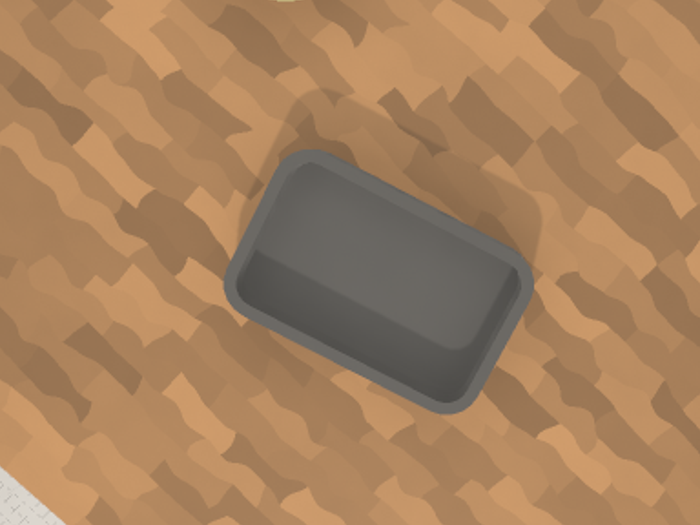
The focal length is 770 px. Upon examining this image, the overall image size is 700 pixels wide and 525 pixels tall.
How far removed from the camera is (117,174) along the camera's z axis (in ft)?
1.181

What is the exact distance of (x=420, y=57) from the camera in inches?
13.22

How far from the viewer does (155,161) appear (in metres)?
0.357

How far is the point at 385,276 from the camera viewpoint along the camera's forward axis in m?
0.349

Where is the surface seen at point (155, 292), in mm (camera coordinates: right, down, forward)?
(-88, 13, 366)

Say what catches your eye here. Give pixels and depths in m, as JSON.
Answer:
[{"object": "tray", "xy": [378, 281], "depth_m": 0.350}]

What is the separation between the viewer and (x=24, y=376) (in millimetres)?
379

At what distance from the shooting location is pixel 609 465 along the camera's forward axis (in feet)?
1.156

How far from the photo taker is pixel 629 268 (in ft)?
1.109

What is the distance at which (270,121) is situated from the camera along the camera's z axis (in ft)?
1.142
